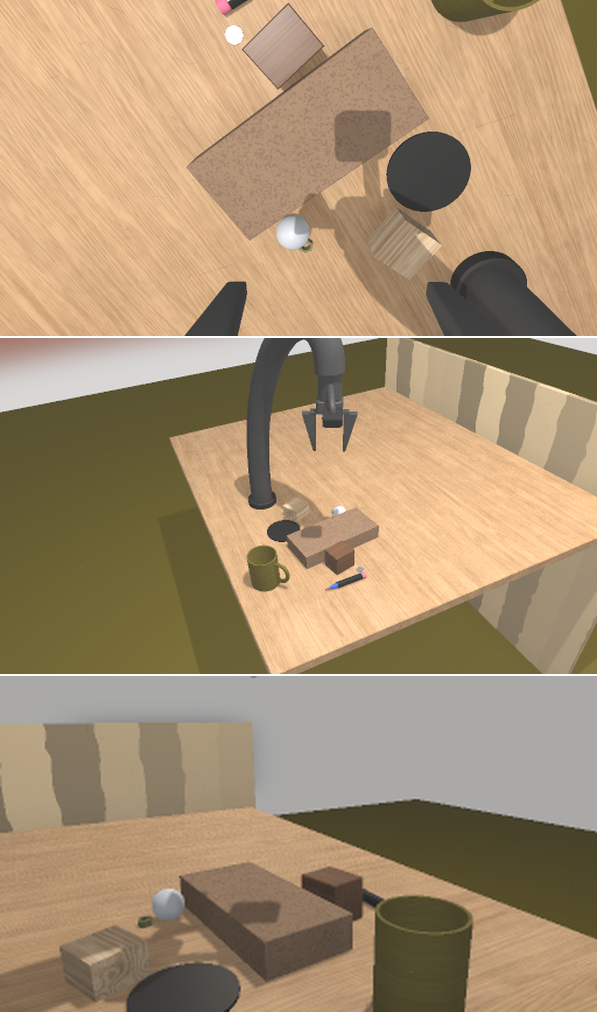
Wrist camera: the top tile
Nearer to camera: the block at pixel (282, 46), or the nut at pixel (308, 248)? The block
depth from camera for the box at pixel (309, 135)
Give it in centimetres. 36.1 centimetres
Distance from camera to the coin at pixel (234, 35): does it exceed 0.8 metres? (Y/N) N
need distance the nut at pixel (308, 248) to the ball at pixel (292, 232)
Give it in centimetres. 5.4 centimetres
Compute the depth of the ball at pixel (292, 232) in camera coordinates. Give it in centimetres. 39.7 centimetres
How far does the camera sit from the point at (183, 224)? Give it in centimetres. 43.4 centimetres
